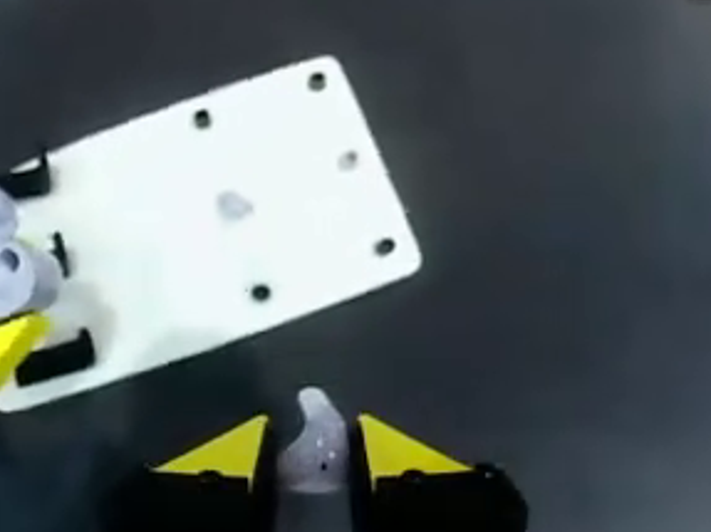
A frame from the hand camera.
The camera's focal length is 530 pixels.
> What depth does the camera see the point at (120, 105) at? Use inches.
12.9
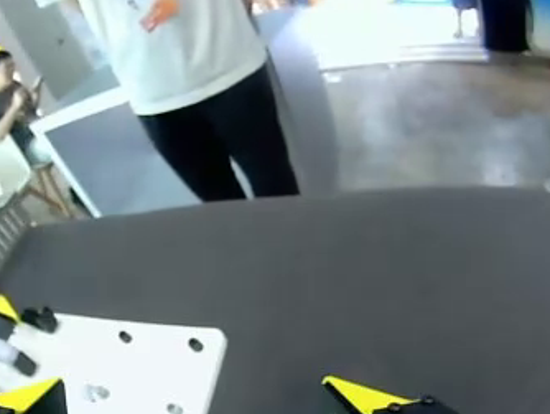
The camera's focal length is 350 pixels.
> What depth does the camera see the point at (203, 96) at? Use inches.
30.0
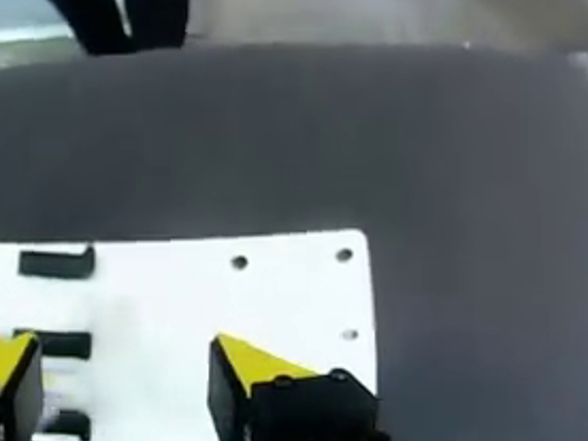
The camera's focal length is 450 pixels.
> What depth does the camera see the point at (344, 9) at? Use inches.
52.0
